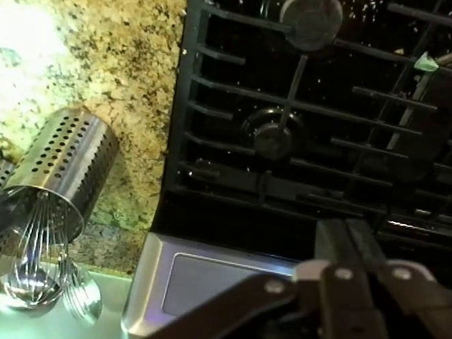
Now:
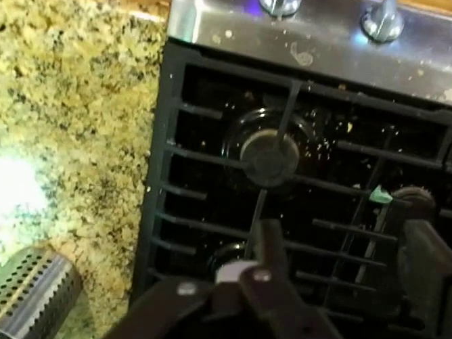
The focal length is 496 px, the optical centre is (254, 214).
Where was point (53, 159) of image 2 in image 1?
[83, 17]
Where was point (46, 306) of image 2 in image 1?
[89, 168]
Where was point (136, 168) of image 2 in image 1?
[170, 28]
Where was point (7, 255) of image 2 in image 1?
[43, 116]
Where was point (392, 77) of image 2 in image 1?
out of view
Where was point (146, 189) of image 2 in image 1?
[181, 51]
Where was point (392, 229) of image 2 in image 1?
[433, 98]
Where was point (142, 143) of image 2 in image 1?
[177, 2]
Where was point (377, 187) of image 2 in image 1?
[424, 54]
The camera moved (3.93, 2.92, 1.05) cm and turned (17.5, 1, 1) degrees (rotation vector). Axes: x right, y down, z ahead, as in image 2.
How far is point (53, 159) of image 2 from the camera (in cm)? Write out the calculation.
Same point in image 1: (83, 17)
Lens distortion: small
With the camera's turn undone = (83, 17) rotated by (-17.5, -1, -1) degrees = (83, 180)
Shift in x = 83 - 53 = 30 px
Pixels from centre = 83 - 254 = -171 px
Depth = (focal length * move right - pixels from centre * move ahead) / shift = (496 * 3.93 - (-171) * 1.05) / 30 = (1949.28 - (-179.55)) / 30 = 2128.83 / 30 = 71.0 cm
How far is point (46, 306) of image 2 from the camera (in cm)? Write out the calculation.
Same point in image 1: (89, 168)
Lens distortion: small
With the camera's turn undone = (89, 168) rotated by (-17.5, -1, -1) degrees = (76, 325)
Shift in x = 76 - 46 = 30 px
Pixels from centre = 76 - 254 = -178 px
Depth = (focal length * move right - pixels from centre * move ahead) / shift = (496 * 3.93 - (-178) * 1.05) / 30 = (1949.28 - (-186.9)) / 30 = 2136.18 / 30 = 71.2 cm
